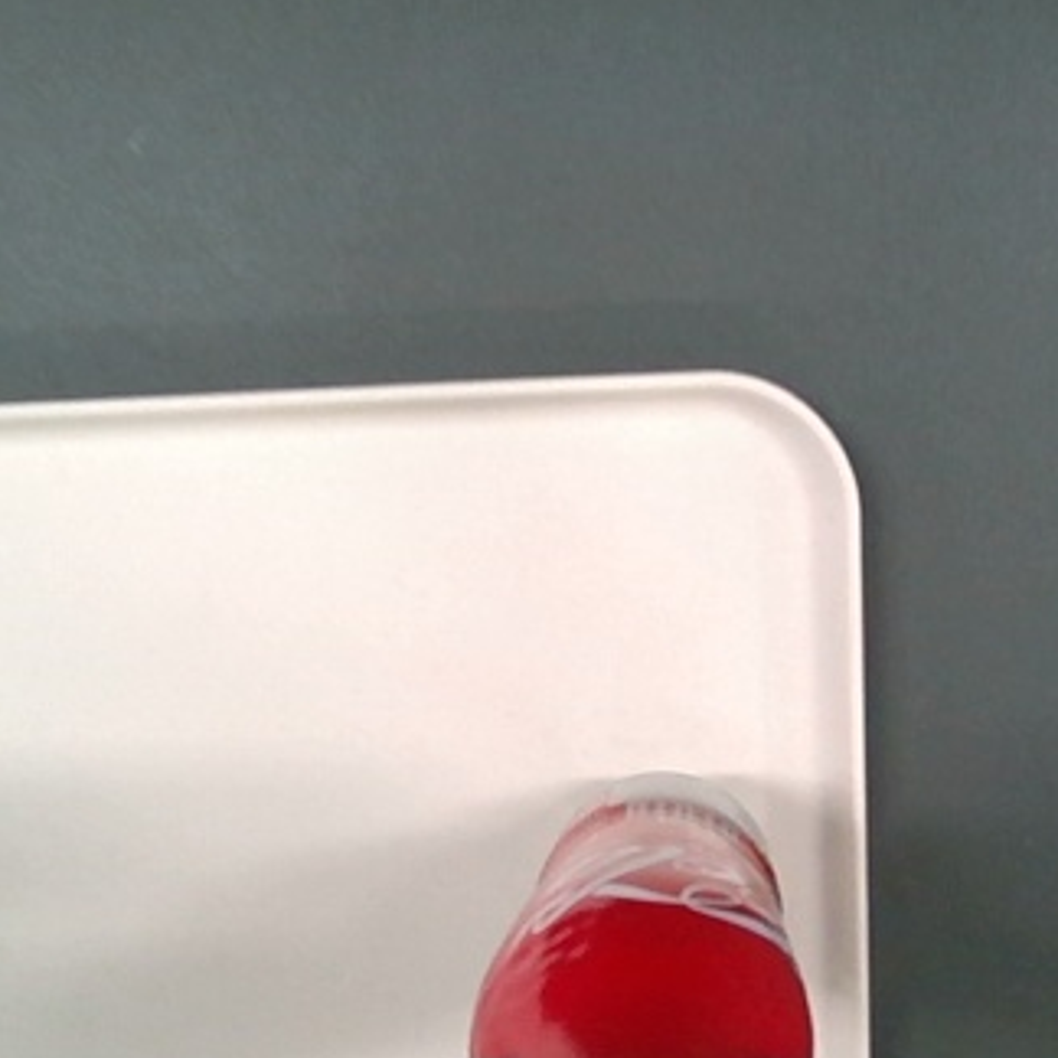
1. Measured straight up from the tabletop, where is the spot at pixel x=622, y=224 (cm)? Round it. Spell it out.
Zero centimetres.
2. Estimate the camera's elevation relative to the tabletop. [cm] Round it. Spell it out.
Thirty-two centimetres.
